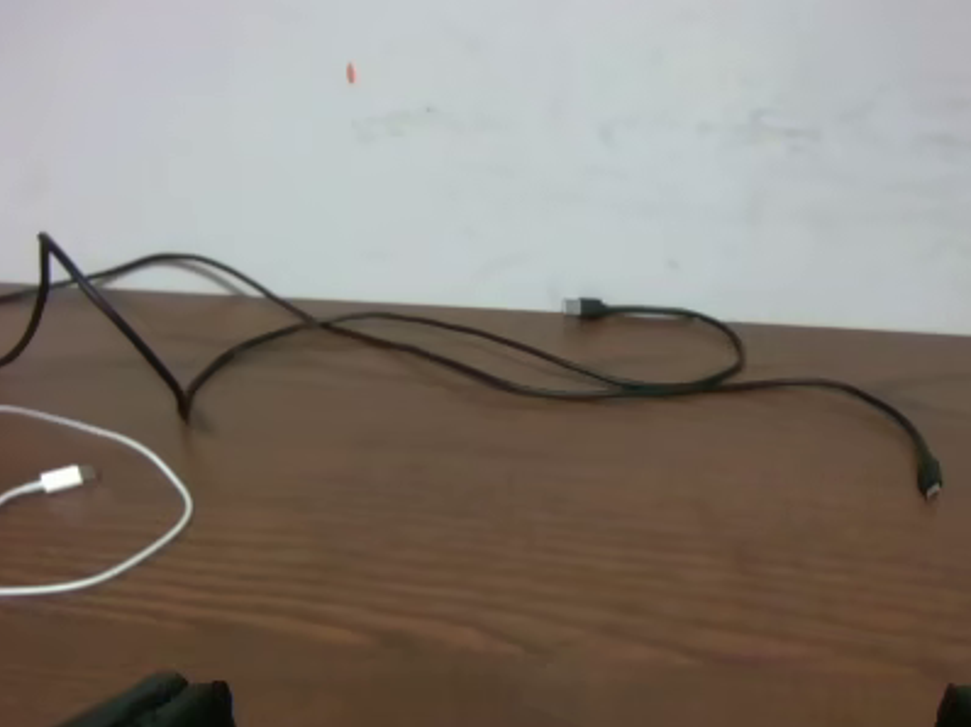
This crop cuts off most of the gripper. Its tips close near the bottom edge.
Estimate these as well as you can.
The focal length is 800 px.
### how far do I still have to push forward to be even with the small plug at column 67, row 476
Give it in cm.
I'd say 28.3 cm.

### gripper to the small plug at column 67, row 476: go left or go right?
Hmm, left.

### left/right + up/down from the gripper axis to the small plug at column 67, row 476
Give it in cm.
You'd move 27.0 cm to the left and 12.3 cm down.

